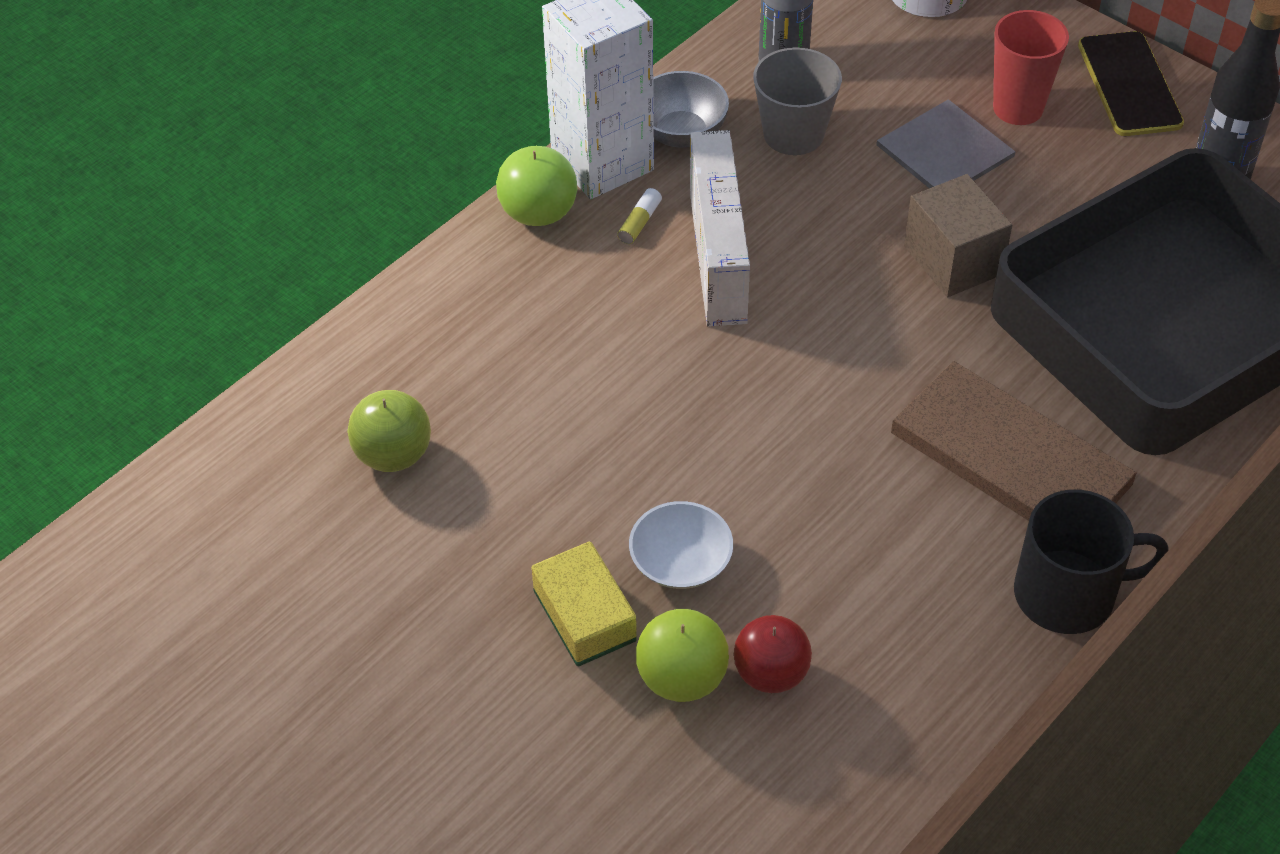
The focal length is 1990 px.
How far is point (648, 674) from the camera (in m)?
1.607
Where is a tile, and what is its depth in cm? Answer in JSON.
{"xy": [945, 146], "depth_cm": 203.7}
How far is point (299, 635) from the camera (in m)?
1.686
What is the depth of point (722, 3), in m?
3.626
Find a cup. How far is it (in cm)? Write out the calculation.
Pixel: (1026, 64)
Opposite edges: (994, 66), (1058, 68)
Apparent span = sqrt((1058 - 994)^2 + (68 - 66)^2) = 64 px
Actual span ≈ 6.5 cm
Distance = focal length * actual span / apparent span = 1990 * 6.5 / 64 = 202.1 cm
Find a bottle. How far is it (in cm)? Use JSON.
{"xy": [1245, 93], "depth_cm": 187.7}
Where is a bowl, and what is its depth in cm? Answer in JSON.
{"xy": [686, 106], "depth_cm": 207.8}
